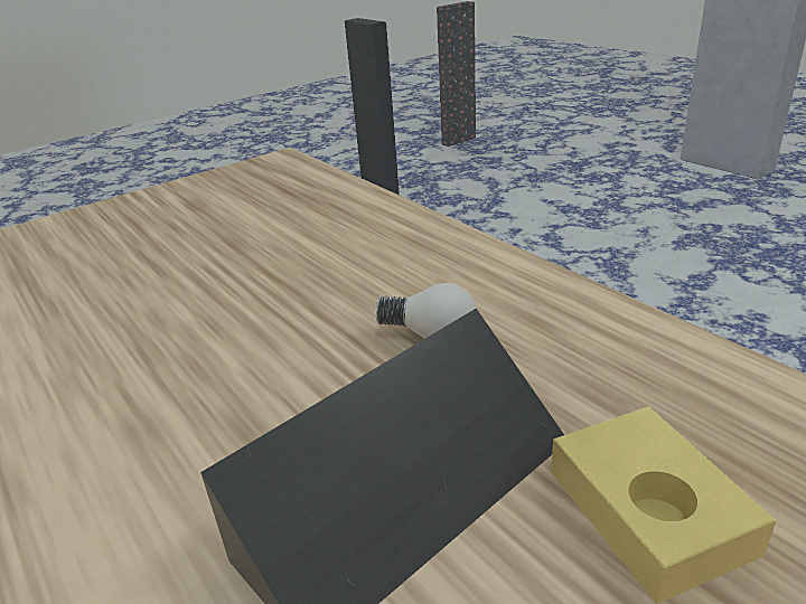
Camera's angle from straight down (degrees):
59 deg
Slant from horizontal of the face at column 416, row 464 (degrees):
41 deg
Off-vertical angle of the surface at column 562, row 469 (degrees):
0 deg
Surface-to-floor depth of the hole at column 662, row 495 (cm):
1.5 cm
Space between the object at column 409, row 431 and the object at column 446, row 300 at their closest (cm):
2.7 cm
